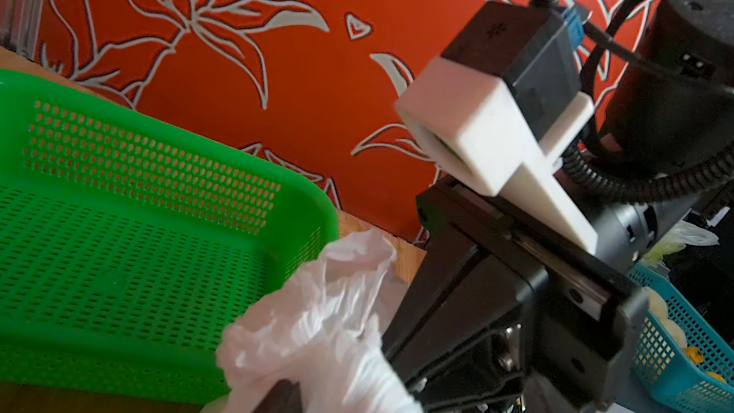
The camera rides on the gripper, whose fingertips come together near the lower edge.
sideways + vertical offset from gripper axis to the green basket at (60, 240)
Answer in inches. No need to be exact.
Left: 13 in, then down: 5 in

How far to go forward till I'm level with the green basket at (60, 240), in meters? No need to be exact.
0.25 m

